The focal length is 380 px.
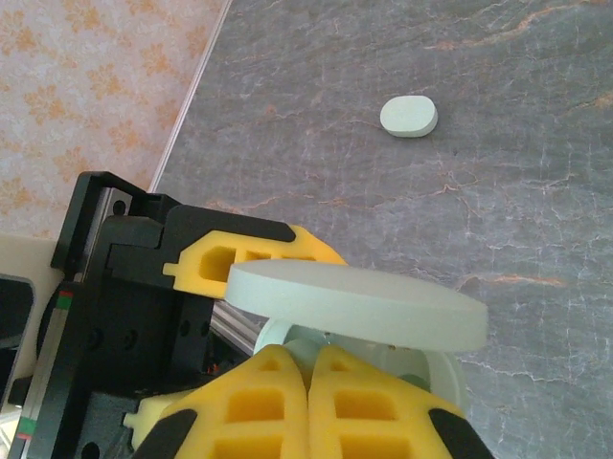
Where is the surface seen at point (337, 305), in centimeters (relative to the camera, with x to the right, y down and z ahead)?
(0.5, 1.5, 6.9)

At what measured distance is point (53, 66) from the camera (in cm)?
52.9

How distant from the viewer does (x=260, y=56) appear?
0.56m

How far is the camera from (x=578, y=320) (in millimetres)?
313

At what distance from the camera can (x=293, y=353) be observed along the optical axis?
3.43 inches

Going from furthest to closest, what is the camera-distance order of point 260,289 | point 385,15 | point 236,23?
point 236,23 → point 385,15 → point 260,289

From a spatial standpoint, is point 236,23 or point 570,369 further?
point 236,23

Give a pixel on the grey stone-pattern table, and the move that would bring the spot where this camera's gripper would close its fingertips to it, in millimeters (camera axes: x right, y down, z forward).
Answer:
[517,191], offset (196, -68, 260)

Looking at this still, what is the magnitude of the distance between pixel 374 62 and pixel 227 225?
1.343ft

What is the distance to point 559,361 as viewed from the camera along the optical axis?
315 millimetres

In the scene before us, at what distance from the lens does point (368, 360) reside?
10.2 cm

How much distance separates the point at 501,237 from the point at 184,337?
12.29 inches

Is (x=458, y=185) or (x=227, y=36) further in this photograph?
(x=227, y=36)

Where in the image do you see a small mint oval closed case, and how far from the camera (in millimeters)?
[409,117], 394 millimeters

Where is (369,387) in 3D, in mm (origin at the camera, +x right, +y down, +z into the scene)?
(11, 31, 71)

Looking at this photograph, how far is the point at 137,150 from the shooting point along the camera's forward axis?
26.44 inches

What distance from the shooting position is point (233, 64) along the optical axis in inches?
22.96

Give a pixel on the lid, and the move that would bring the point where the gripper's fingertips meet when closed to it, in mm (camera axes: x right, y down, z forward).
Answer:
(354, 307), offset (8, -21, -26)

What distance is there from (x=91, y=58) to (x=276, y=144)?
0.32 metres
